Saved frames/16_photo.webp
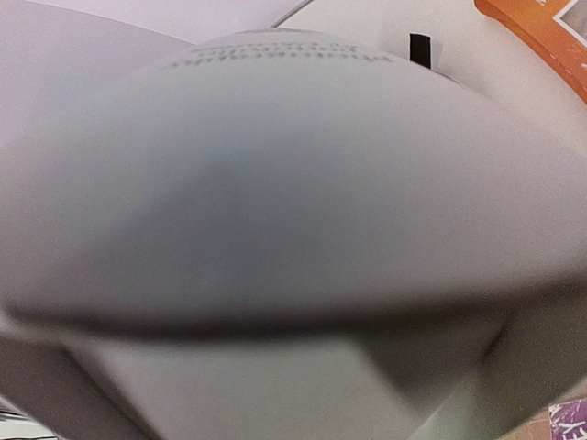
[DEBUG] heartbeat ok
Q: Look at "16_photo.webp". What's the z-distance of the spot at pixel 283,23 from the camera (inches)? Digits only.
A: 23.2
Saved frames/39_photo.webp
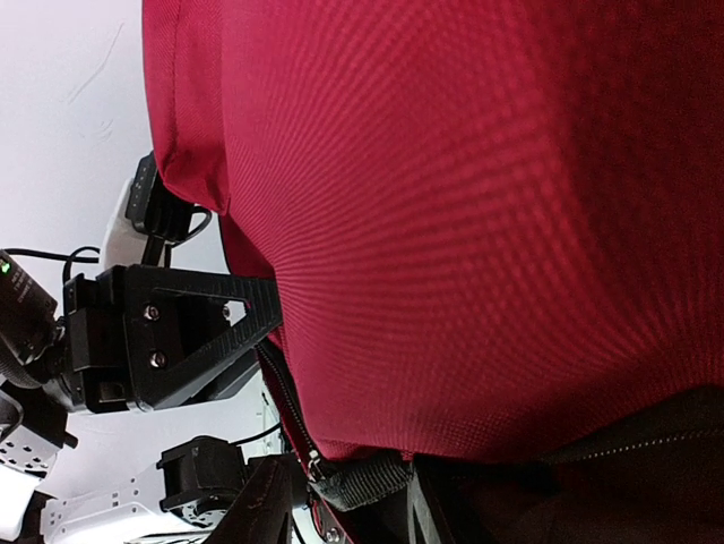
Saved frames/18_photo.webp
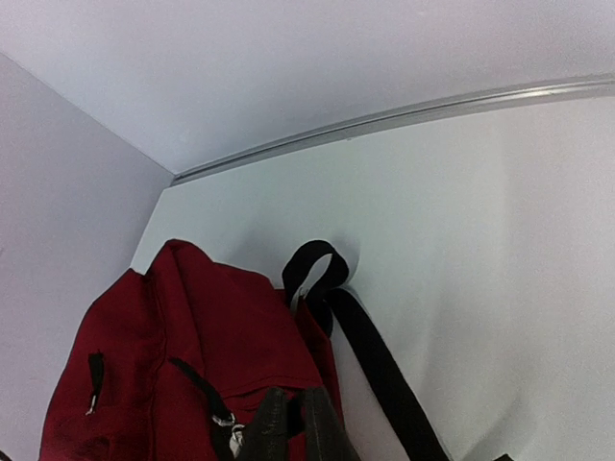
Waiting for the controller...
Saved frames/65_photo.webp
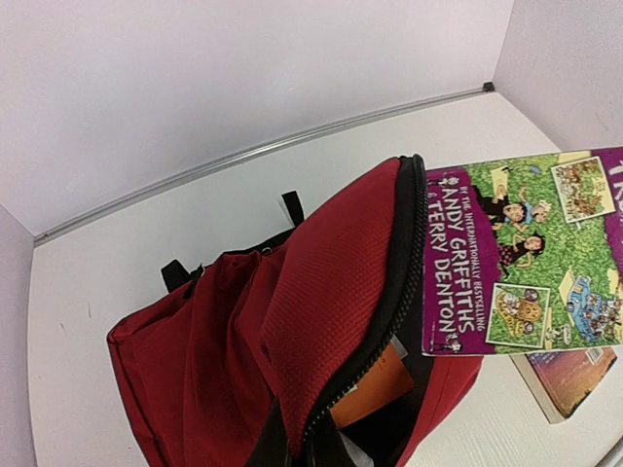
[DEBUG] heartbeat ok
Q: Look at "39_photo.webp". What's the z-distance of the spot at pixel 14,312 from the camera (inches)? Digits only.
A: 6.3
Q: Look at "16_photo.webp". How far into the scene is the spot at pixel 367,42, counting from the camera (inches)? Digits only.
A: 15.0
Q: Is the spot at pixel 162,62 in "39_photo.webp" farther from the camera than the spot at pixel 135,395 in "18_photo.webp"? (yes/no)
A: No
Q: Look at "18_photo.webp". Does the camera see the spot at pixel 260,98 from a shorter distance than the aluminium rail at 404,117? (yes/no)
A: No
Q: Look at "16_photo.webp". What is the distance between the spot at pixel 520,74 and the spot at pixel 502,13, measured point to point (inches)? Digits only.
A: 2.4
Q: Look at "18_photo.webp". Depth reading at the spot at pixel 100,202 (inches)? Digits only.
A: 23.4
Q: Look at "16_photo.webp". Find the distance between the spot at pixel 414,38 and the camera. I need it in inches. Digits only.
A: 10.8
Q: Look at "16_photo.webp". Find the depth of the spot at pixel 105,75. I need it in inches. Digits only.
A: 26.1
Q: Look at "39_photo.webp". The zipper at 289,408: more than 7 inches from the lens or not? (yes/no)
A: No
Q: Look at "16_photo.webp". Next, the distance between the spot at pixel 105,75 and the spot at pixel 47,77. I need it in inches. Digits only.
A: 6.2
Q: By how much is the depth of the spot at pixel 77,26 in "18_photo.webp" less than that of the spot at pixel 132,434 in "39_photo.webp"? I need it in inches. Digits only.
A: 5.7
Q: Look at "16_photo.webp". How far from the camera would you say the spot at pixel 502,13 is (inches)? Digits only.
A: 7.9
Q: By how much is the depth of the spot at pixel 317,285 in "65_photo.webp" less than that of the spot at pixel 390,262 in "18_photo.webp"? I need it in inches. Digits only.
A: 6.8
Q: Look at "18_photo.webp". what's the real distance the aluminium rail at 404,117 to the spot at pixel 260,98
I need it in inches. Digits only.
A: 7.5
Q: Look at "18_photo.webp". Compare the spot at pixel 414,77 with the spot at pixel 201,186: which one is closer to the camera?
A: spot at pixel 414,77
